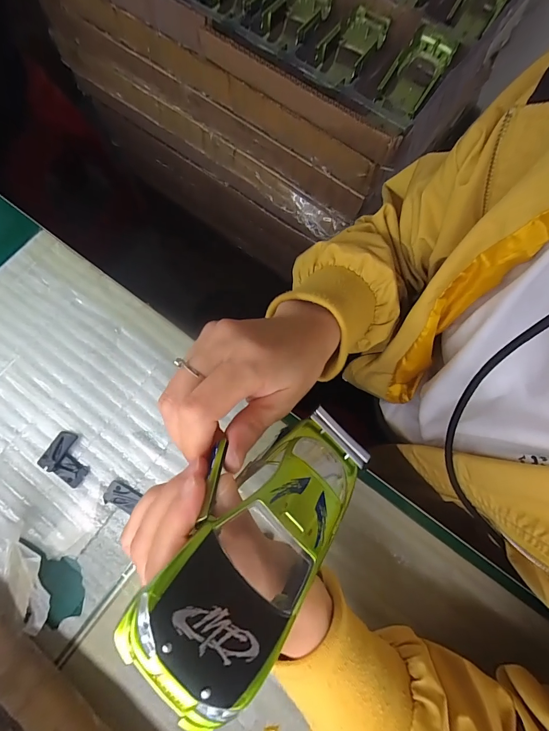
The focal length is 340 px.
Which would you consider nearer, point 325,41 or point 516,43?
point 325,41

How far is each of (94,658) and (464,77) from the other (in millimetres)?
687

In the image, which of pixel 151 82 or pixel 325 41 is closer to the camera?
pixel 325 41

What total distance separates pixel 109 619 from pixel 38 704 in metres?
0.056

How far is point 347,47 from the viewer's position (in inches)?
16.63

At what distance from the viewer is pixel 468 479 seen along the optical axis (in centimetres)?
27.9

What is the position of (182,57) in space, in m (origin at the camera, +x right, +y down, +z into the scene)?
(-0.122, -0.412, 0.459)

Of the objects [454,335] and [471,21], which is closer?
[454,335]

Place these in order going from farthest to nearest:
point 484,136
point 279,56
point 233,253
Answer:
1. point 233,253
2. point 279,56
3. point 484,136

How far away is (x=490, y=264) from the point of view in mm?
212

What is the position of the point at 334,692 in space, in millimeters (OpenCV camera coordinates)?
(30, 163, 171)

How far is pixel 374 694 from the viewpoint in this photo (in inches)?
6.90

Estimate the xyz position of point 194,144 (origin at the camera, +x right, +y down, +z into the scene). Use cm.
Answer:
(-13.6, -37.5, 58.2)

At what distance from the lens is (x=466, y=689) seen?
21.0cm

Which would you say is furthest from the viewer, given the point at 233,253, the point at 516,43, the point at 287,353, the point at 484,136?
the point at 233,253

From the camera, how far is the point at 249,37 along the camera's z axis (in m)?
0.389

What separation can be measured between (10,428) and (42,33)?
0.948 metres

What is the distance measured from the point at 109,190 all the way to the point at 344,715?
4.007 feet

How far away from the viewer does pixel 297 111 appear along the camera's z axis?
0.418m

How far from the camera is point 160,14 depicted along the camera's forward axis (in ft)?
1.396

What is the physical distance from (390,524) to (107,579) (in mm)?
234

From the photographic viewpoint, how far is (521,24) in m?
0.462

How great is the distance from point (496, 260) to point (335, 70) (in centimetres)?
38.0
